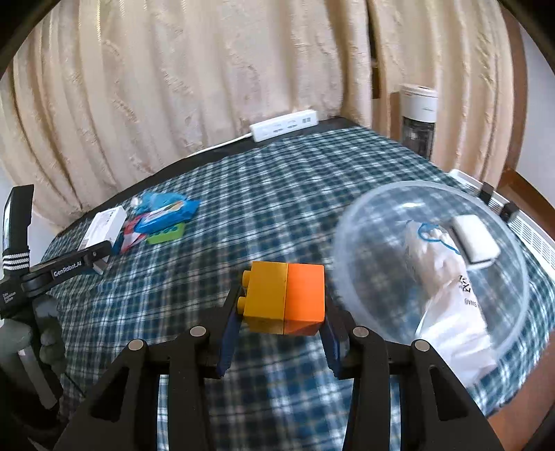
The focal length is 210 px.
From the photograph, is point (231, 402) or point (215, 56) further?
point (215, 56)

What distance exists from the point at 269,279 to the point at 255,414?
11.8 centimetres

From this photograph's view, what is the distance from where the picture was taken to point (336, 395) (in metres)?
0.122

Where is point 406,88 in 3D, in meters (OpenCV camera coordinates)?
(0.352, -0.403, 0.404)

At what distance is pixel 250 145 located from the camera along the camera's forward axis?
0.500 meters

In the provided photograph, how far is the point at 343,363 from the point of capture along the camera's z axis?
0.063 meters

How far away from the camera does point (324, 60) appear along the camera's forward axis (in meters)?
0.420

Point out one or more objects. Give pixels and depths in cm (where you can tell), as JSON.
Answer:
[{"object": "yellow-and-orange toy brick", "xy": [286, 298], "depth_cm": 9.7}, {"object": "clear plastic bowl", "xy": [376, 266]}, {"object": "white appliance", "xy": [418, 118], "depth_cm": 43.6}]

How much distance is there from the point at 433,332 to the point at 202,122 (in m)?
0.604

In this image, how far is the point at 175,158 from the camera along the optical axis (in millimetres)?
525

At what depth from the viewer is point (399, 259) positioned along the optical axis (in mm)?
194

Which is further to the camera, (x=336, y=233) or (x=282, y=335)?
(x=336, y=233)

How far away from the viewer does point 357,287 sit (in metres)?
0.186

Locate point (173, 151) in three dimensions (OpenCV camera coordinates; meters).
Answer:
(-0.288, -0.232, 0.507)

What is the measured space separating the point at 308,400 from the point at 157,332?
16.8 centimetres

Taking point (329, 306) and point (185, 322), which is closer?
point (329, 306)

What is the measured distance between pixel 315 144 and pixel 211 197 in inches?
9.86

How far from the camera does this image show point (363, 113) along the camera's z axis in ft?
1.604
